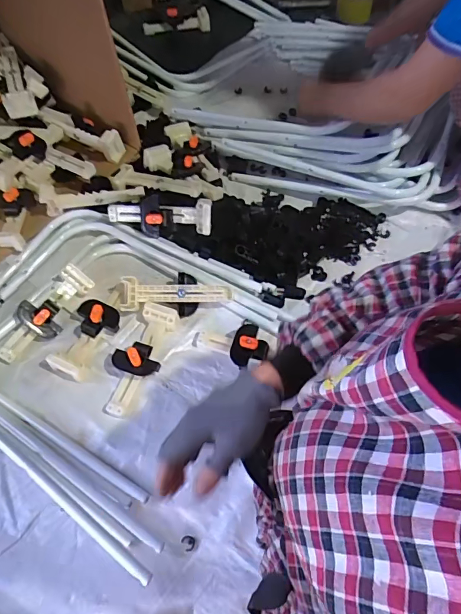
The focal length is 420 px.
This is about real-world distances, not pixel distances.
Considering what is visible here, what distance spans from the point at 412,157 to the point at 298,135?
0.824 feet

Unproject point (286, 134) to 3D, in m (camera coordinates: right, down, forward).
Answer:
(0.118, -0.366, 0.887)

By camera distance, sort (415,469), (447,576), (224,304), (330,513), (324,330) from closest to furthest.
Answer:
(447,576) → (415,469) → (330,513) → (324,330) → (224,304)

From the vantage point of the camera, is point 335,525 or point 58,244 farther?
point 58,244

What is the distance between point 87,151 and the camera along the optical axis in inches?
37.54

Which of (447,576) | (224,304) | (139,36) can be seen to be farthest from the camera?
(139,36)

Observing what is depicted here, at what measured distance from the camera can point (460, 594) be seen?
148mm

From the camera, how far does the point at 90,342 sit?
28.84 inches

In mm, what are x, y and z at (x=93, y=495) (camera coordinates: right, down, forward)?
(-196, 270, 601)

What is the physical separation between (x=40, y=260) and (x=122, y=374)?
0.301 m

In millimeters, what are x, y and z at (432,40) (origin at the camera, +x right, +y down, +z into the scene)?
(302, -398, 624)

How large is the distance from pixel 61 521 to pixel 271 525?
1.097ft

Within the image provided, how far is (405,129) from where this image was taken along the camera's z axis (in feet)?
2.720

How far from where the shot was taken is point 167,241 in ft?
2.694

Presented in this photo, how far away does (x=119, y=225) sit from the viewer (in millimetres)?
835

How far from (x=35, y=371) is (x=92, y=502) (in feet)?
0.819

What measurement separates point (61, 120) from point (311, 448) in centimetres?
93.3

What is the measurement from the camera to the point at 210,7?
4.206 feet

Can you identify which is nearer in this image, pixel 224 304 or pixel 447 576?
pixel 447 576

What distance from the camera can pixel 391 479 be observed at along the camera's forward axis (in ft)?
0.652

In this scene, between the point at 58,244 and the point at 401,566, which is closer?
the point at 401,566

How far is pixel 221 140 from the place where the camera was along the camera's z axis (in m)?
0.951

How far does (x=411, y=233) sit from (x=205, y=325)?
0.468 m
